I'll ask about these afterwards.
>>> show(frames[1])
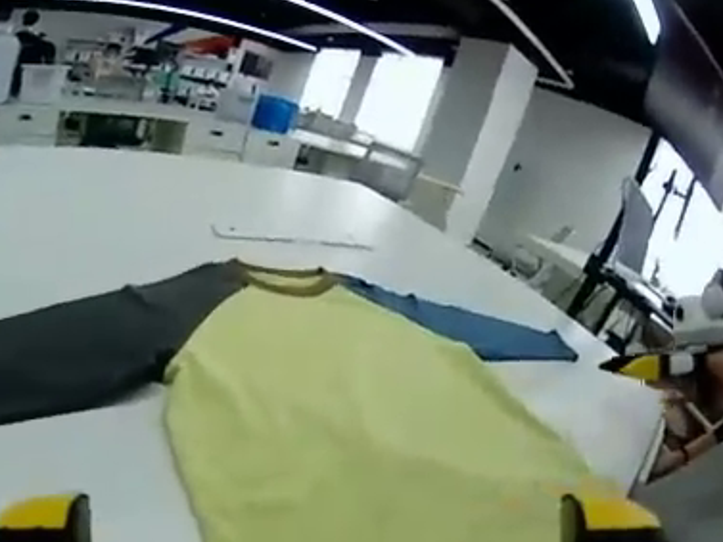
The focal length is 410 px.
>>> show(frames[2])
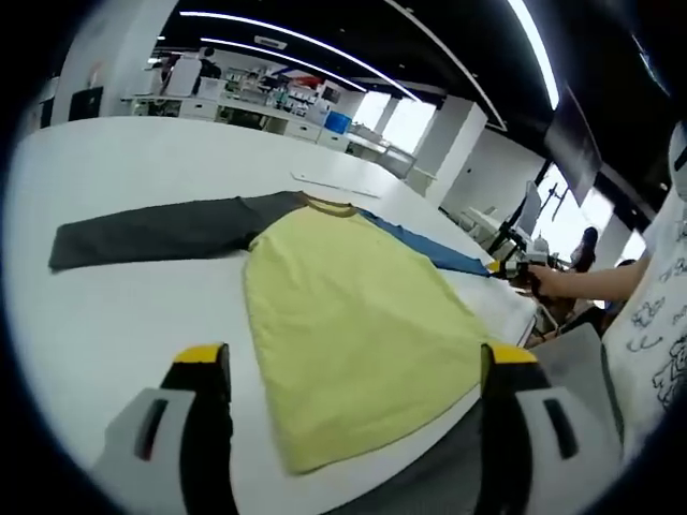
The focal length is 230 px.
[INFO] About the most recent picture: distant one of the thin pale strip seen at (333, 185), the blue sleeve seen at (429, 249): the thin pale strip
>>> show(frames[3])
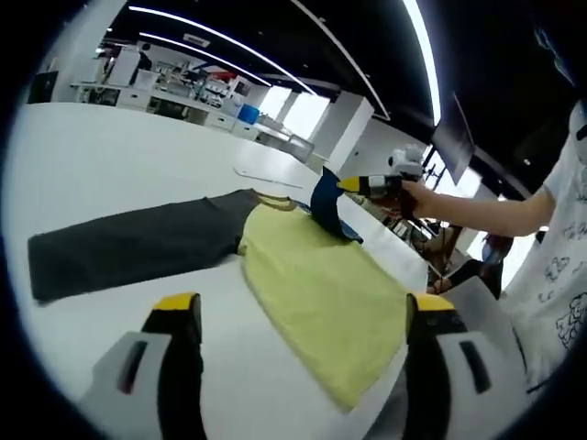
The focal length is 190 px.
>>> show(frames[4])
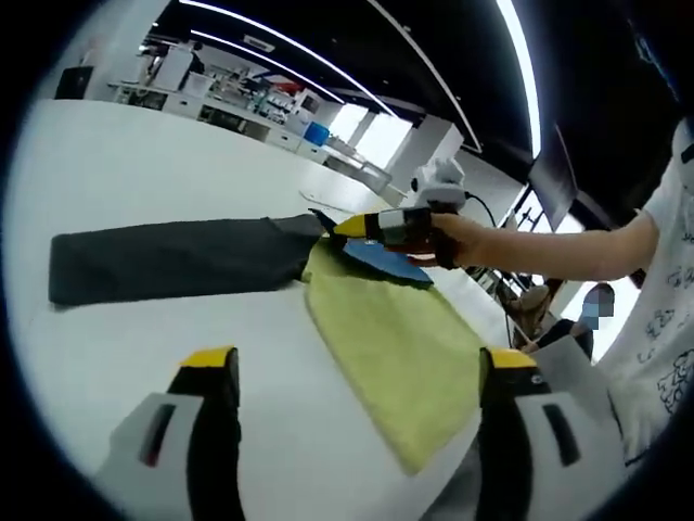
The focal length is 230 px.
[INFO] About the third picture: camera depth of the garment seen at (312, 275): 30 centimeters
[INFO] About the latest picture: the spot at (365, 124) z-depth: 602 centimeters
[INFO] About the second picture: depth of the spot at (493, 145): 415 centimeters
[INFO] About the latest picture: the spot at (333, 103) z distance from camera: 623 centimeters
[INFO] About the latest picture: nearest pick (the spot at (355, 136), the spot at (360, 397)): the spot at (360, 397)
